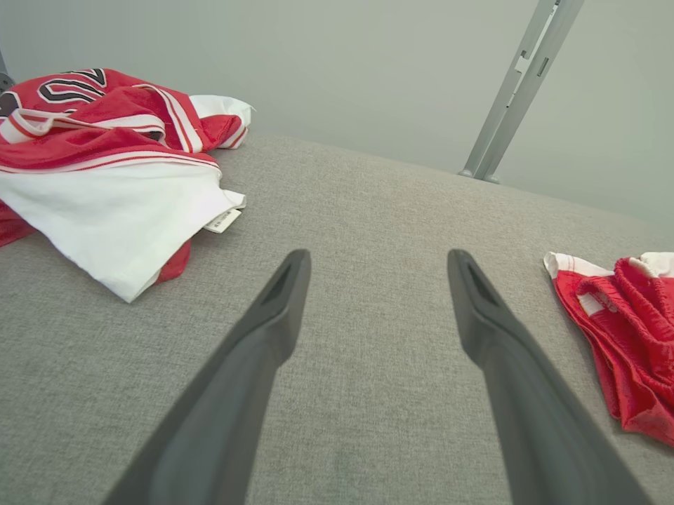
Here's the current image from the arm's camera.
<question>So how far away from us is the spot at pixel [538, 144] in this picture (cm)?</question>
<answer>70.8 cm or so.</answer>
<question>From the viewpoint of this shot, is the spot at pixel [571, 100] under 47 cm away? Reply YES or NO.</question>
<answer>NO</answer>
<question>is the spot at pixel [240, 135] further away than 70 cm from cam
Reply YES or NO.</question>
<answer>NO</answer>
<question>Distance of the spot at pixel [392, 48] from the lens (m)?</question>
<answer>I'd estimate 0.611 m.</answer>
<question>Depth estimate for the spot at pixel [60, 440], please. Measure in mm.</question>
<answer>The camera is 161 mm from the spot at pixel [60, 440].</answer>
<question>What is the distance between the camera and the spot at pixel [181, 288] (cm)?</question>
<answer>Maybe 22.4 cm.</answer>
